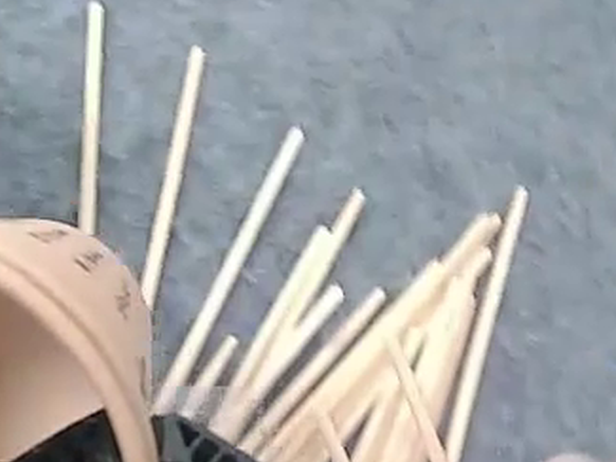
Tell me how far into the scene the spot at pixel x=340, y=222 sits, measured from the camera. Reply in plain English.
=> Seen from the camera, the spot at pixel x=340, y=222 lies at a depth of 0.345 meters.
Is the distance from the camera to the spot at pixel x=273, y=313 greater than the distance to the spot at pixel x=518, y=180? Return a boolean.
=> false
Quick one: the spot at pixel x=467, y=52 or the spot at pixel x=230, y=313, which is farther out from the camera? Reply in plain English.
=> Measured from the camera, the farther of the spot at pixel x=230, y=313 and the spot at pixel x=467, y=52 is the spot at pixel x=467, y=52.
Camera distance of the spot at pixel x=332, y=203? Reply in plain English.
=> In camera coordinates, the spot at pixel x=332, y=203 has a depth of 0.350 meters.
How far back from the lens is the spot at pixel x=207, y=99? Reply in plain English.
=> The spot at pixel x=207, y=99 appears at a camera distance of 0.348 meters.
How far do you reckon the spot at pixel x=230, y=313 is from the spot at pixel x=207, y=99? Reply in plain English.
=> distance from the spot at pixel x=230, y=313 to the spot at pixel x=207, y=99 is roughly 0.089 meters
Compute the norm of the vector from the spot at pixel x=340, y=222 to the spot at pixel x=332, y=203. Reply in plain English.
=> From the spot at pixel x=340, y=222 to the spot at pixel x=332, y=203 it is 0.009 meters.
